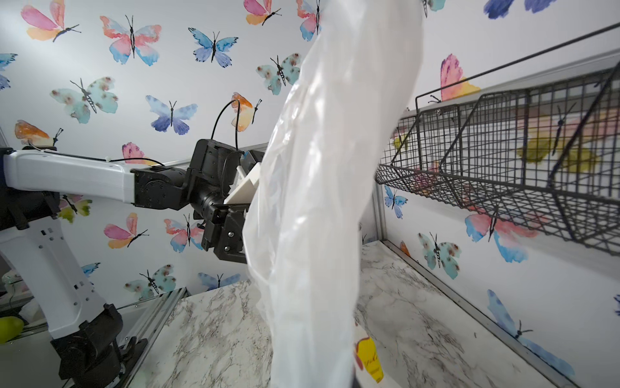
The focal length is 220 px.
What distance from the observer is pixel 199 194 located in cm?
34.1

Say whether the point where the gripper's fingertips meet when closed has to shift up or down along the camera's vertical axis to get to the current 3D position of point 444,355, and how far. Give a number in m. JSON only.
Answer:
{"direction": "down", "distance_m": 0.214}

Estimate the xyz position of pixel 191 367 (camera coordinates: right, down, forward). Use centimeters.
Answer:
(-25.2, 34.1, 45.3)

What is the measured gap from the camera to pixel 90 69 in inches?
23.71

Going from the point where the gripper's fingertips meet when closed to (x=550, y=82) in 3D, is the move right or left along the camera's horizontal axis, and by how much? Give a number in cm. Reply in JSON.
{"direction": "right", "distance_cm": 28.7}

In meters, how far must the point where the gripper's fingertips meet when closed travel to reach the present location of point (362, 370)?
0.125

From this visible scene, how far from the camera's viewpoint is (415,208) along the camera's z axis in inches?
24.65

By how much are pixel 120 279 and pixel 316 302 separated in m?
0.908

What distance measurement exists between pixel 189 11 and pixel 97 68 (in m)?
0.297

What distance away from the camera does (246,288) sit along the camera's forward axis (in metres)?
0.677

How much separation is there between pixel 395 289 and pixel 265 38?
78.4 centimetres

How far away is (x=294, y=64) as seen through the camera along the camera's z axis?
27.97 inches

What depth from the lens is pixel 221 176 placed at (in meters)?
0.333

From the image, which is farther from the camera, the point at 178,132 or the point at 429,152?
the point at 178,132

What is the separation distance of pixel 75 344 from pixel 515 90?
2.605 ft

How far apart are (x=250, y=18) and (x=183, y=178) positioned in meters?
0.585

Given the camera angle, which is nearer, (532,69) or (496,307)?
(532,69)

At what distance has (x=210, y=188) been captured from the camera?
342 mm

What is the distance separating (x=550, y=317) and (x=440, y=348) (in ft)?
0.559

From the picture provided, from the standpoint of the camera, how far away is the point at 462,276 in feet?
1.647

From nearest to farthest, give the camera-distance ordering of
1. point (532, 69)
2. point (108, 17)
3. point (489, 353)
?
point (532, 69)
point (489, 353)
point (108, 17)

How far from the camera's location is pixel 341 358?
0.214 ft

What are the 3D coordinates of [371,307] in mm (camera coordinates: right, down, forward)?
(141, 251, 510)

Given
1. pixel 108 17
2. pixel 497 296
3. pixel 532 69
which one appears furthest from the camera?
pixel 108 17

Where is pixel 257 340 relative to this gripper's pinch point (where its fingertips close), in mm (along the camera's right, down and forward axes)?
(-121, 257, 388)

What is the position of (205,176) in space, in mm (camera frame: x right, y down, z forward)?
(-165, -24, 337)

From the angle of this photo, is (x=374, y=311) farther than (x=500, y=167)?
Yes
